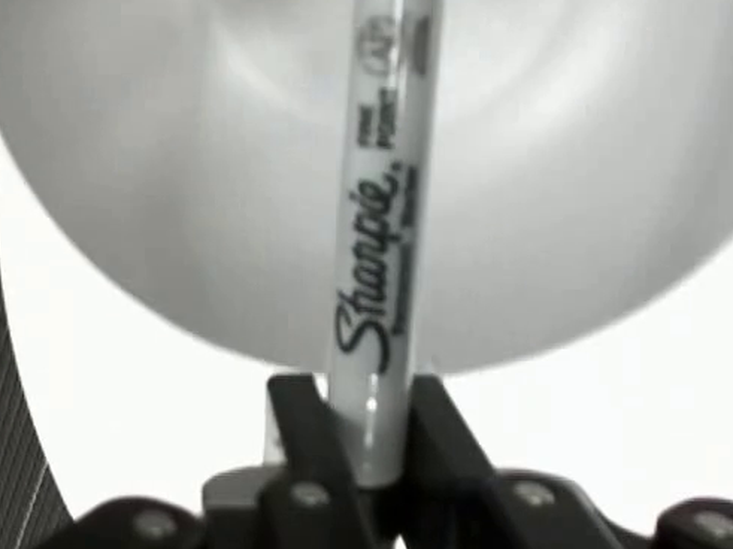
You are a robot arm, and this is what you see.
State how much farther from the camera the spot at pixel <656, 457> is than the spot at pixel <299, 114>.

That's about 5.1 cm.

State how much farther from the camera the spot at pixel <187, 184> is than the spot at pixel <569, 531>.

That's about 14.2 cm.

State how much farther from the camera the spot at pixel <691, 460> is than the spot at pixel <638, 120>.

That's about 6.6 cm.

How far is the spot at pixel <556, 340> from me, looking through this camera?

It's about 24.8 cm away.

